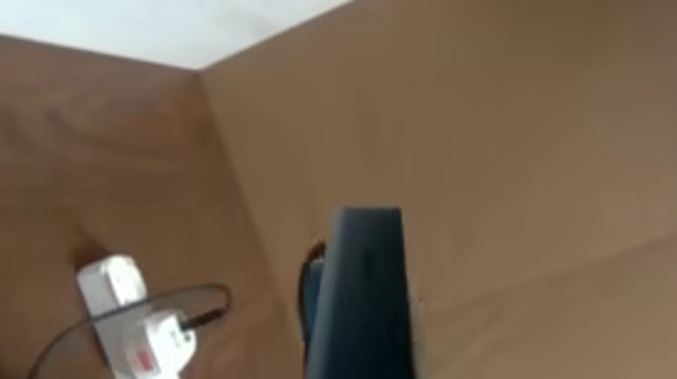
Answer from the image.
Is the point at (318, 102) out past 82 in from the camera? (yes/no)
No
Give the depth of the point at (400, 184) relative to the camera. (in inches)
Approximately 40.0 in
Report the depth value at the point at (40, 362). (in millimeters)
Approximately 587 mm
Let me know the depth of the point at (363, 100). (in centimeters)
Approximately 102.5 cm
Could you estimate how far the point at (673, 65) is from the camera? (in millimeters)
Approximately 924 mm
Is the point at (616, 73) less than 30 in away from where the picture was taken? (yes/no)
No
